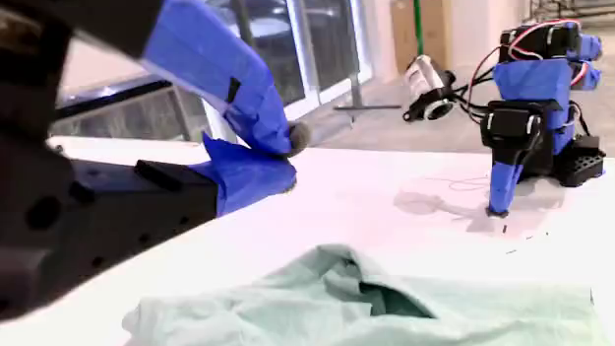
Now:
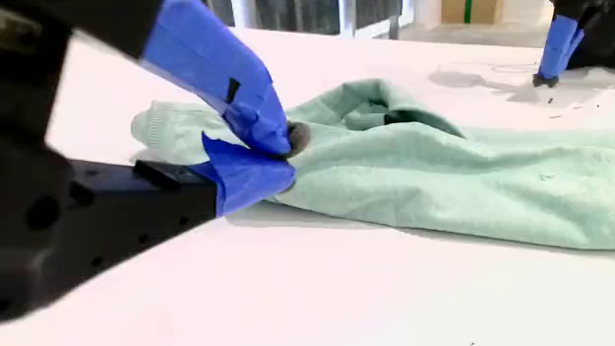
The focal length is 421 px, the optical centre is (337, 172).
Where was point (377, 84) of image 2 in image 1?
[348, 251]
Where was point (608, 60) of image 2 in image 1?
[549, 174]
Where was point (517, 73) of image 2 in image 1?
[472, 191]
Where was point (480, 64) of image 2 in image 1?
[437, 180]
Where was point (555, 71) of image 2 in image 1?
[503, 206]
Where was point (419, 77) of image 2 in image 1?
[386, 203]
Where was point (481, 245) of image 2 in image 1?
out of view
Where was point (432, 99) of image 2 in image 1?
[399, 232]
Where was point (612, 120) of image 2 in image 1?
[560, 254]
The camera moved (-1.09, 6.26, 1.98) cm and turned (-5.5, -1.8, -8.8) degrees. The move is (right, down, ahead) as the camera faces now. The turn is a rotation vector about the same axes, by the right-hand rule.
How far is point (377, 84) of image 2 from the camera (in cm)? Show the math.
Match in image 1: (348, 251)
Lens distortion: too large to triangulate
Depth by eye ≈ 18.3 cm
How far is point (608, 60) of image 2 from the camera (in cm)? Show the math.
Match in image 1: (549, 174)
Lens distortion: too large to triangulate
Depth by eye ≈ 23.2 cm
